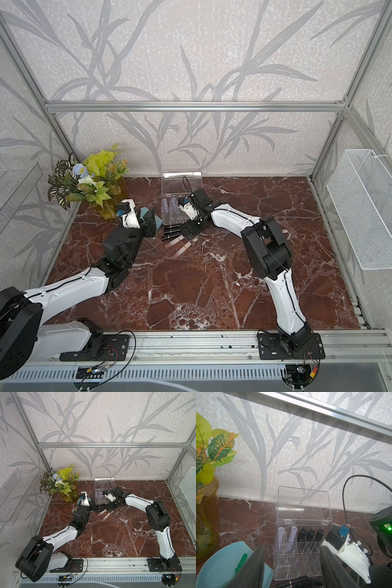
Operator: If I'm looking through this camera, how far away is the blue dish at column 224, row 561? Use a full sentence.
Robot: The estimated depth of the blue dish at column 224, row 561 from the camera is 10.7 inches.
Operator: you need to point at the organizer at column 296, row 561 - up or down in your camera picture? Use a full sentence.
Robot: To point right at the organizer at column 296, row 561, the image-frame shift for the gripper is down.
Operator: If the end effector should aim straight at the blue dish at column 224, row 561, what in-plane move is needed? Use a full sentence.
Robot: Centering the claw on the blue dish at column 224, row 561 means moving it 6.6 inches left and 7.2 inches down.
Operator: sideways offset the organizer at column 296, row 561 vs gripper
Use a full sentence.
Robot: Relative to the jaws, the side-to-side position of the organizer at column 296, row 561 is 0.6 inches right.
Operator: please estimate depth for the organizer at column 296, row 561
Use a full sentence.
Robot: Measured from the camera, the organizer at column 296, row 561 is 12.3 inches away.
